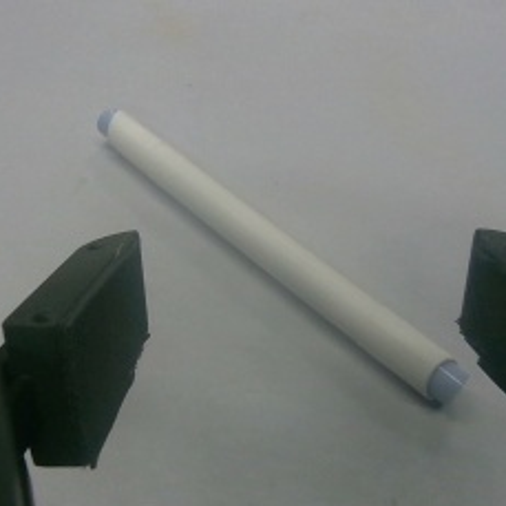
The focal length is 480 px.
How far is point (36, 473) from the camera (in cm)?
11.6
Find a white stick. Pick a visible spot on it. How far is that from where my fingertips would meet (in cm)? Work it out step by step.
Where the fingertips would meet: at (309, 293), depth: about 11.2 cm
White stick: at (370, 325), depth: about 13.0 cm
Forward = object depth - fingertip depth = 13.0 - 11.2 = 1.8 cm
Right of the fingertips: about 1.8 cm
Down from the fingertips: about 1.0 cm
Total distance = sqrt(forward^2 + right^2 + down^2) = sqrt(1.8^2 + 1.8^2 + 1.0^2) = 2.7 cm
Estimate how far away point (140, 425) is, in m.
0.123
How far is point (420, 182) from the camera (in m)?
0.169
